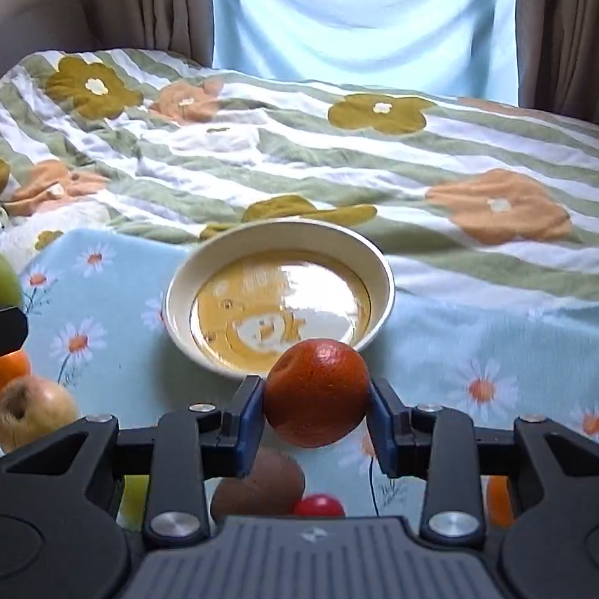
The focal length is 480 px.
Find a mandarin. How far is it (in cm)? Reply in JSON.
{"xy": [317, 393], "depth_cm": 12.5}
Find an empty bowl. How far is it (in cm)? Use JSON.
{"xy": [180, 301], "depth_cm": 41.8}
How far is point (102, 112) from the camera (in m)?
1.22
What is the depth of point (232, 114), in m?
1.23
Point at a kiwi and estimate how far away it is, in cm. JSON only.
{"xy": [260, 488], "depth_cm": 27.0}
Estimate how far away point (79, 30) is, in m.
1.52
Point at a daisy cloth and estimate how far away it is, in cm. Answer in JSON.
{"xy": [530, 355], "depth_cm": 37.5}
